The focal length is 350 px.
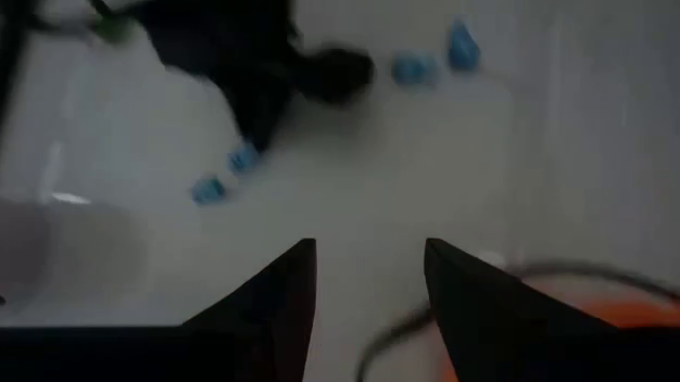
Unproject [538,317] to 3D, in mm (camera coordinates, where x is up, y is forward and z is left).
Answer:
(-22, 61, -35)

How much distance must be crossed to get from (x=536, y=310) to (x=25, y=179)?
51.9cm

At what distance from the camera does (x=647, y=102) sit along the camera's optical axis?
10.71 inches

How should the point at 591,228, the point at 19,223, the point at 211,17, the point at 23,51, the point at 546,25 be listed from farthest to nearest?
the point at 23,51, the point at 19,223, the point at 546,25, the point at 591,228, the point at 211,17

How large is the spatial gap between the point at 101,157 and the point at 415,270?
1.145ft

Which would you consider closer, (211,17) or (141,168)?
(211,17)

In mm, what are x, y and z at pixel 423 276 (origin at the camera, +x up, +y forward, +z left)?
(-69, 285, -68)

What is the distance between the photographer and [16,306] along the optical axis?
1.204ft

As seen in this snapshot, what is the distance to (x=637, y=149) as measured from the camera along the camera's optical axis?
26.7cm

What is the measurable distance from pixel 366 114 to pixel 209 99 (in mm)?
166

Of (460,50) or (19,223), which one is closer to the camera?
(460,50)

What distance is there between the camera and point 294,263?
0.085 m

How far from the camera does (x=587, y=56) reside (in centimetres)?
28.9

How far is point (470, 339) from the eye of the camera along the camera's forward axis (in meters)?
0.076

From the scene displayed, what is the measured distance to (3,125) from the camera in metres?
0.422

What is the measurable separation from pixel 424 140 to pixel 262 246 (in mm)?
173

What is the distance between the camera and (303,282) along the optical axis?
0.085 m

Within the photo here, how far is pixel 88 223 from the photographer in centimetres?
36.8

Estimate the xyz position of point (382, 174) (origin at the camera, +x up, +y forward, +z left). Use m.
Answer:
(0.015, 0.308, -0.037)

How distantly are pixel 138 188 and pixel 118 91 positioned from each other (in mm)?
119

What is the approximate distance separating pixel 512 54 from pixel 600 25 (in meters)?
0.072

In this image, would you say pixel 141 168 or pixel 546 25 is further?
pixel 141 168

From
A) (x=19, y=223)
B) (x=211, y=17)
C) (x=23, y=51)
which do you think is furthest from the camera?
(x=23, y=51)
